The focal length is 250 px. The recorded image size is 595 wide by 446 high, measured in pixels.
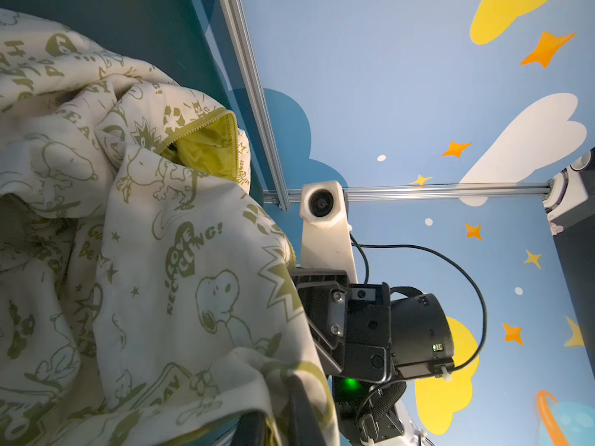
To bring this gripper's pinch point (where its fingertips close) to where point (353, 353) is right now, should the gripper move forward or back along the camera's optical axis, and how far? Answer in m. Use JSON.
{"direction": "forward", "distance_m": 0.069}

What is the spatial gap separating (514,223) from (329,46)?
75.0cm

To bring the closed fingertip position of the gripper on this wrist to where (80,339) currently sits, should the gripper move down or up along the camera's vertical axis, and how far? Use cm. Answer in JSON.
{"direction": "down", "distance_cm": 2.5}

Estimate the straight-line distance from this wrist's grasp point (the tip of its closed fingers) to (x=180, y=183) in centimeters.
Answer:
12.8

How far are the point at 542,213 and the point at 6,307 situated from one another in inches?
45.84

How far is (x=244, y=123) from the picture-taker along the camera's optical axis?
670 millimetres

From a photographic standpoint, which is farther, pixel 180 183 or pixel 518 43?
pixel 518 43

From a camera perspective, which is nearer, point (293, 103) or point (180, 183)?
point (180, 183)

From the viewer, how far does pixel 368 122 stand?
2.185 ft

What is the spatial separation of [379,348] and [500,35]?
1.935 feet

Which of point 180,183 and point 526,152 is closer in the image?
point 180,183

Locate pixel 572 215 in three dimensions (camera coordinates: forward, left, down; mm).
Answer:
(1970, -1944, -44)

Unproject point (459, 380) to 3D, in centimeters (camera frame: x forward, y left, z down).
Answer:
(68.5, -43.6, 39.8)

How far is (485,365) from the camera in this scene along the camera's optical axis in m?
0.695

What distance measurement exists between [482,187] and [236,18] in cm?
83.1

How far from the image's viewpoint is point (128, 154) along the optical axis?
0.160 m

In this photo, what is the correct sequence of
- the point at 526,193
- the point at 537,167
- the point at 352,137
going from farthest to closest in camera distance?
the point at 526,193 → the point at 537,167 → the point at 352,137

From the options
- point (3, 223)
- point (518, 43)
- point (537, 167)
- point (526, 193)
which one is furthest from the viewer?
point (526, 193)

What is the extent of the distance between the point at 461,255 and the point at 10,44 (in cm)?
96.4

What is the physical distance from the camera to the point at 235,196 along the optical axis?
0.143 m

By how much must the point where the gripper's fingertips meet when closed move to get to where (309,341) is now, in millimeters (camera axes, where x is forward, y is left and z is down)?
(10, -13, -14)

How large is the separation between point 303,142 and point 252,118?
158 millimetres

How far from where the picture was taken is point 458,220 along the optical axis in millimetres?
845

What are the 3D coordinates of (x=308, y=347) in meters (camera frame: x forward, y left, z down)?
(0.097, -0.004, 0.046)

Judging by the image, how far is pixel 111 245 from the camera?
0.143 m

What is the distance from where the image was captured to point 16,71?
0.139m

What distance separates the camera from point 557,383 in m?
0.674
